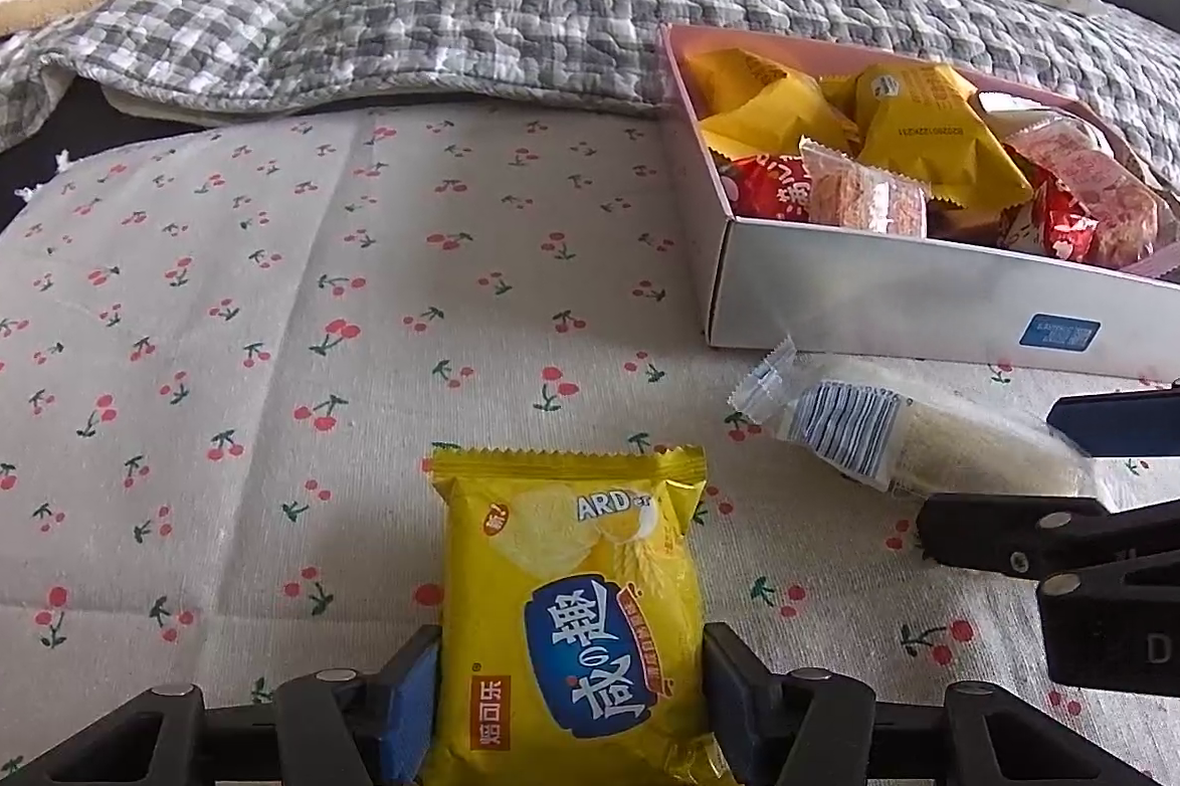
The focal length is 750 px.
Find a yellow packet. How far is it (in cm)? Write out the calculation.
Location: (572, 630)
Edges: (443, 632), (700, 630)
Apparent size = √((700 - 443)² + (632 - 630)²) = 257 px
Actual size ≈ 4.8 cm
Depth = focal length · actual size / apparent size = 750 · 4.8 / 257 = 14.0 cm
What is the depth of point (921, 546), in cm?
17.5
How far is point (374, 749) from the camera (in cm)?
9.6
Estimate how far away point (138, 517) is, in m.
0.18
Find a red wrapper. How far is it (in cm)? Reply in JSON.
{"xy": [762, 186], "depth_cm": 23.9}
